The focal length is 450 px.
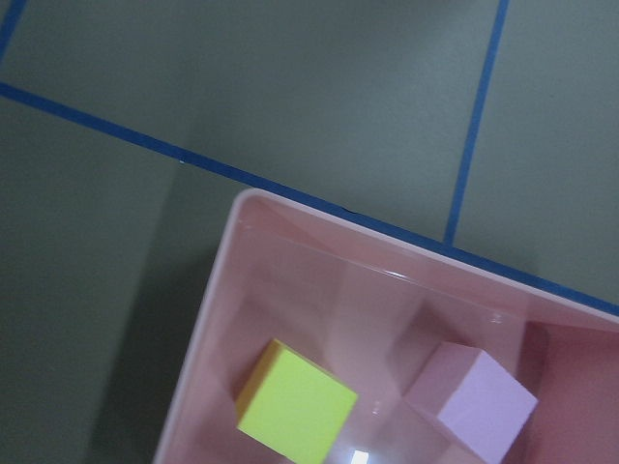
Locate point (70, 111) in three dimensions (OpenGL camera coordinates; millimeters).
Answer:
(-194, 99, -364)

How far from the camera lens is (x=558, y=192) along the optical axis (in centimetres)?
43.8

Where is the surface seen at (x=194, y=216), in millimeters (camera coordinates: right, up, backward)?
(-95, 15, -373)

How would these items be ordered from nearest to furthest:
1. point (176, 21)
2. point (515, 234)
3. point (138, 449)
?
point (138, 449), point (176, 21), point (515, 234)

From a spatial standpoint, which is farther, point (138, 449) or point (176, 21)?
point (176, 21)

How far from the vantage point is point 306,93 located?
40.1cm

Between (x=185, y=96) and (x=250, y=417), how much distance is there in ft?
0.86

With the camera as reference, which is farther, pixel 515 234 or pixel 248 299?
pixel 515 234

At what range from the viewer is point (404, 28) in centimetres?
42.5

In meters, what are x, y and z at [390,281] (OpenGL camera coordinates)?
(0.071, -0.042, -0.396)

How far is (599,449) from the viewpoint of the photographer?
1.116 feet

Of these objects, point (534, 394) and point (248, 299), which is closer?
point (248, 299)

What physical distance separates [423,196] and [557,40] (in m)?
0.23

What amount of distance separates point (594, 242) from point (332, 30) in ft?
1.07

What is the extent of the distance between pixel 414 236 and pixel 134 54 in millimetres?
288

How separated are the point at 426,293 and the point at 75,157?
31.7cm

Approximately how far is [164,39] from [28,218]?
18.5 cm

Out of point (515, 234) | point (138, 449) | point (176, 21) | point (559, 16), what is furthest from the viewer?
point (559, 16)

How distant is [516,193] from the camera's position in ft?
1.41

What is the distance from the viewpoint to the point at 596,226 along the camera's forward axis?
0.44 m

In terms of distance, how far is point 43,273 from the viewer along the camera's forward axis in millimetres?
348

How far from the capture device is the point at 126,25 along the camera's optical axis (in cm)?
37.8

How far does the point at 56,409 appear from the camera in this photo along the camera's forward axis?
0.34 meters
